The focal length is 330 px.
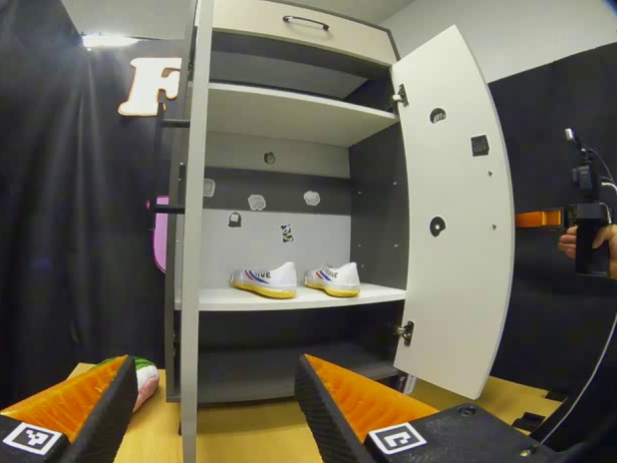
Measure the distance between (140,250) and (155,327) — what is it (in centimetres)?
28.8

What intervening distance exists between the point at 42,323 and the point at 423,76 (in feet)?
3.80

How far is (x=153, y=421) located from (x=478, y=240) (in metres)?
0.75

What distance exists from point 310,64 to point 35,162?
2.498 feet

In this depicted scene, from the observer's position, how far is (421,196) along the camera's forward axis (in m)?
0.64

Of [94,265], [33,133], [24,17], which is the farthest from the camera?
[94,265]

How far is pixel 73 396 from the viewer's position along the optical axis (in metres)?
0.08

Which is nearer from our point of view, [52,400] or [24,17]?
[52,400]

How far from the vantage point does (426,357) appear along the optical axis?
0.58 meters

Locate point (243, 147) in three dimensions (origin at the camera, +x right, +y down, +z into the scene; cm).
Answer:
(-15.7, -24.2, 76.6)

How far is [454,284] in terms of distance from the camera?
21.44 inches

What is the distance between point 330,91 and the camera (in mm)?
804

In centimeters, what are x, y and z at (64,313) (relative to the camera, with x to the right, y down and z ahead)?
(-70.3, 30.1, 71.5)

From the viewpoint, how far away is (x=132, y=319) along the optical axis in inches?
33.08

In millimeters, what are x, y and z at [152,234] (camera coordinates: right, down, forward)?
(-459, 15, 859)

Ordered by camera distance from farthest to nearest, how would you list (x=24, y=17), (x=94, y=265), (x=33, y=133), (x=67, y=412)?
1. (x=94, y=265)
2. (x=33, y=133)
3. (x=24, y=17)
4. (x=67, y=412)

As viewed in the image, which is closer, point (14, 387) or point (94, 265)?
point (14, 387)

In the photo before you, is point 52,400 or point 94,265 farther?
point 94,265

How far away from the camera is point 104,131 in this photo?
0.78m

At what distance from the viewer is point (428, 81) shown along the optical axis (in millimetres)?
566

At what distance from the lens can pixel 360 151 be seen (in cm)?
84.7

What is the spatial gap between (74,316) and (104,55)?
3.313ft

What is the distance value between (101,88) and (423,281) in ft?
3.60
